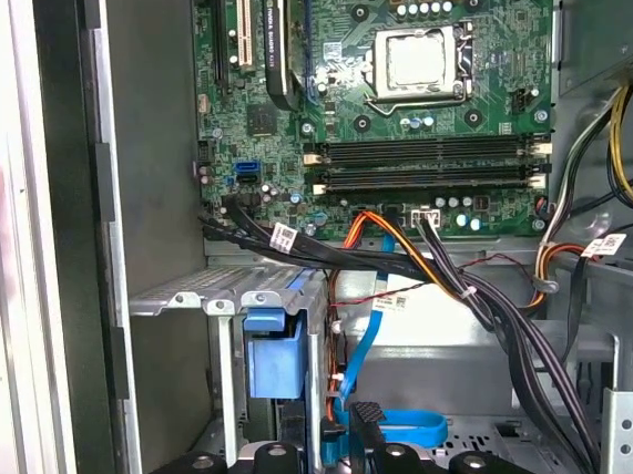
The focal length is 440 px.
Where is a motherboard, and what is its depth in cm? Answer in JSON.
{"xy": [394, 98], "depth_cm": 30.1}
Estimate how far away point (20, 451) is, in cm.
39.9
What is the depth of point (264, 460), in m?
0.11
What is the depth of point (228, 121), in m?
0.32
